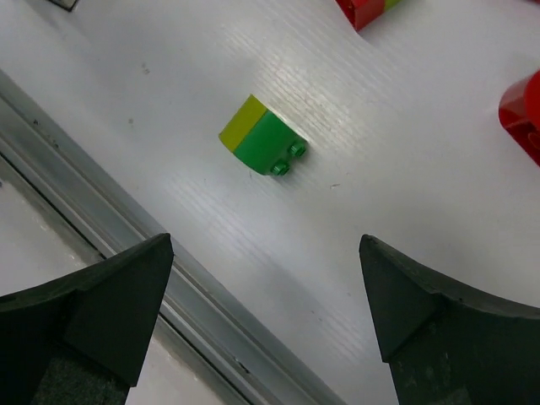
How big is the depth gap between the spot at pixel 282,377 and the spot at pixel 483,124?
Answer: 2.0 inches
Tell me the distance between the camera and the spot at pixel 468,357.
Answer: 2.5 inches
how far between the spot at pixel 301,182 and the spot at pixel 282,220
Answer: 1.2 inches
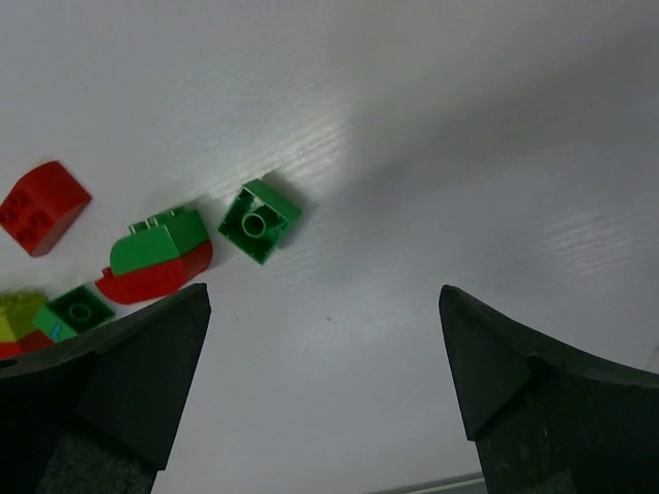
How big is the depth gap between the spot at pixel 404,244 and the spot at pixel 206,303?
Answer: 2.7 inches
Tell me the distance between the camera and the spot at pixel 305,234.
Answer: 9.0 inches
how far between the spot at pixel 196,32 and the spot at pixel 305,234
Answer: 4.7 inches
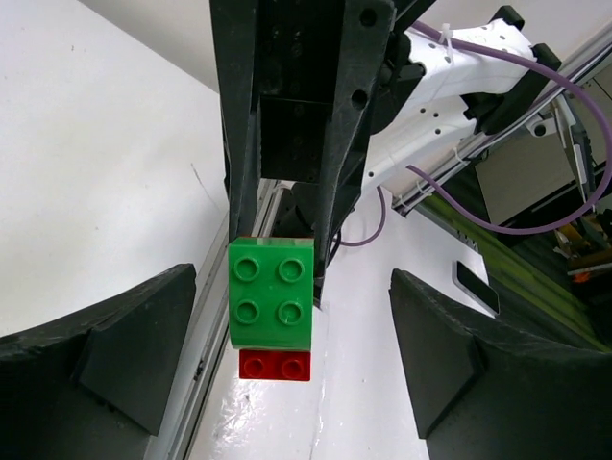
How big is the depth gap between the spot at pixel 85,170 and the spot at pixel 496,17?
Answer: 2.8 inches
Tell me the distance between the camera and the spot at pixel 357,329.
Answer: 24.3 inches
how far between the spot at pixel 85,170 and the spot at pixel 496,17
Answer: 21.0 inches
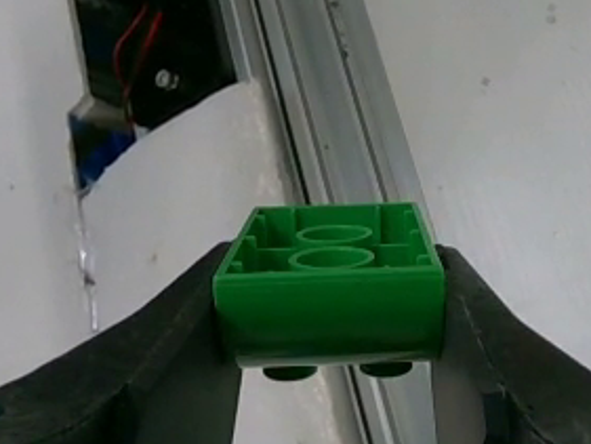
Tell me the distance between the camera and the spot at pixel 491,205.
Answer: 13.6 inches
how far between the spot at pixel 465,150 and the spot at pixel 205,209
Answer: 5.8 inches
